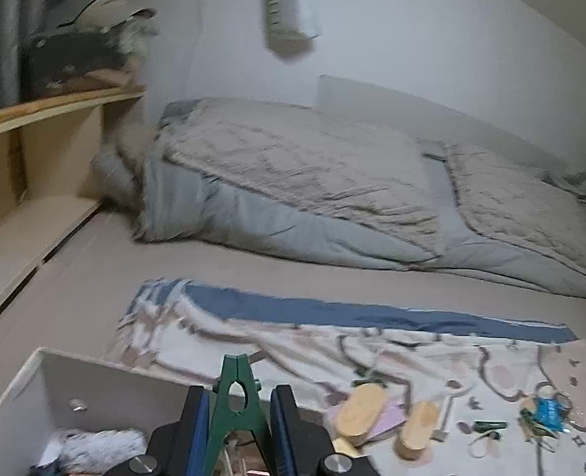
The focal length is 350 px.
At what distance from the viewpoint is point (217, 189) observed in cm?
73.5

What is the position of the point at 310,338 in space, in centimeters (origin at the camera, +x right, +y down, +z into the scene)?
(2.7, 14.3, 49.6)

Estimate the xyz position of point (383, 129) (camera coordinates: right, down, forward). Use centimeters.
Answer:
(29.1, -34.7, 105.7)

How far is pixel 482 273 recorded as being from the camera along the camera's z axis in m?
0.888

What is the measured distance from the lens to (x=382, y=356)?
49.7cm

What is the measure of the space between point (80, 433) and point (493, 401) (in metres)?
0.565

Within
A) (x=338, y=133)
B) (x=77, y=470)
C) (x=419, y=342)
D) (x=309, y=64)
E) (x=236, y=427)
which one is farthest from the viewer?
(x=309, y=64)

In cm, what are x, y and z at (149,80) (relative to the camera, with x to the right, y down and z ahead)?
(-45.3, -55.8, 104.5)

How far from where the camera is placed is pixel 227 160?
757 mm

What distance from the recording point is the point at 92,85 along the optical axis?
2.680ft

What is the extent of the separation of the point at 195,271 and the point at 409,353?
1.364 ft

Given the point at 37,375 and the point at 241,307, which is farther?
the point at 241,307

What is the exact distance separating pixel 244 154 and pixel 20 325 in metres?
0.570

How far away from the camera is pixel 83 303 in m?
0.492

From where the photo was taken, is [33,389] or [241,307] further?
[241,307]

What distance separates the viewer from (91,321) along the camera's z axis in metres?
0.458

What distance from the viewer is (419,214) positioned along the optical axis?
85.7 cm

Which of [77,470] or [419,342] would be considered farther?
[419,342]

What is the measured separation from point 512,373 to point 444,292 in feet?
0.972

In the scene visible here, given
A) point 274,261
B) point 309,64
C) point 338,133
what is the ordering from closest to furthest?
1. point 274,261
2. point 338,133
3. point 309,64

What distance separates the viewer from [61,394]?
25.4 cm

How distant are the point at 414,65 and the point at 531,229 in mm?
650

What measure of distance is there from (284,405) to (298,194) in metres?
0.719
